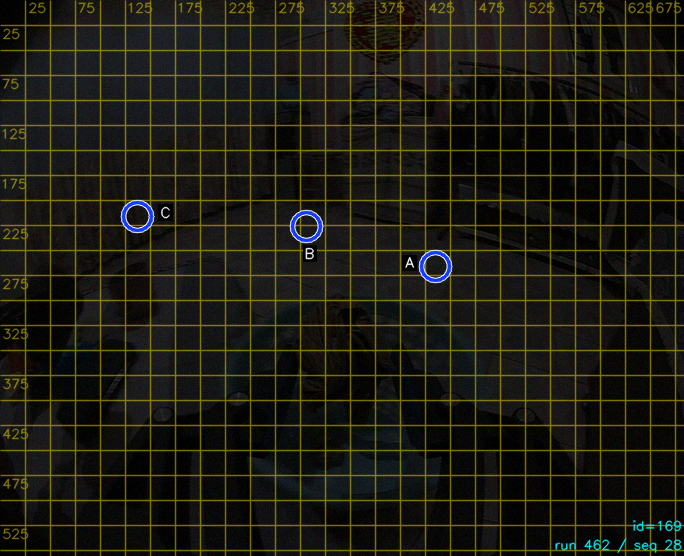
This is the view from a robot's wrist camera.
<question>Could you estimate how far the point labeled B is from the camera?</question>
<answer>The depth is 6.7 ft.</answer>
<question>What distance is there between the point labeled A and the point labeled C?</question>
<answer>Close to 8.1 ft.</answer>
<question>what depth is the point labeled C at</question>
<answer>Roughly 5.9 ft from the viewpoint.</answer>
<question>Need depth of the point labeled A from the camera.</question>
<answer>I'd say 4.7 ft.</answer>
